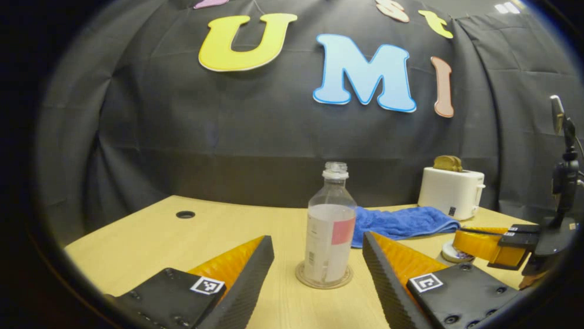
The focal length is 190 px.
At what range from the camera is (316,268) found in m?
0.22

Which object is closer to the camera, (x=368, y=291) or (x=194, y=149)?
(x=368, y=291)

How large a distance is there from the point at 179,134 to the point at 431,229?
831mm

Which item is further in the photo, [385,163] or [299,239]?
[385,163]

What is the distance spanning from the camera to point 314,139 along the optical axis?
1.893 feet

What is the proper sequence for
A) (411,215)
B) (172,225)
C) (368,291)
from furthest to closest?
(411,215)
(172,225)
(368,291)

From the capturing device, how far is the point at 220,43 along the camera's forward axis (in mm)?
519

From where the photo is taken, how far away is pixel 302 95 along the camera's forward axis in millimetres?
556

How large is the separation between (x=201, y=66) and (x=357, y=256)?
2.550 feet

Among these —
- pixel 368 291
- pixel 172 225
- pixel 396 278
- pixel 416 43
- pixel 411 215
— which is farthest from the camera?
pixel 416 43

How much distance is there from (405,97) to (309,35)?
1.451 feet

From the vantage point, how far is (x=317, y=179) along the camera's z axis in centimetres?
60.0

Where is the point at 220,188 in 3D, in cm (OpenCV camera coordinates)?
(-24.2, 9.2, 60.1)

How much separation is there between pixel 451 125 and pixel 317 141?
24.12 inches

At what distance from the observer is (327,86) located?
55.1 cm

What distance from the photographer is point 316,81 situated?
1.805 feet

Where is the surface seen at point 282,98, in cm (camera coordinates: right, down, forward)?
(-3.5, -23.4, 55.7)

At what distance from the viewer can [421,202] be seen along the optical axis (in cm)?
56.9

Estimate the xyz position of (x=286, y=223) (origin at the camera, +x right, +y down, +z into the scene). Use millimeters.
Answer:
(-18, 180, 485)

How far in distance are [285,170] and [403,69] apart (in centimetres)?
62.6

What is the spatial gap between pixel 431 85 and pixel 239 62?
76.0cm

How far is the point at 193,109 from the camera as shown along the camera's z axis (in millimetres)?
554

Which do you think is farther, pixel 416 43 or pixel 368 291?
pixel 416 43
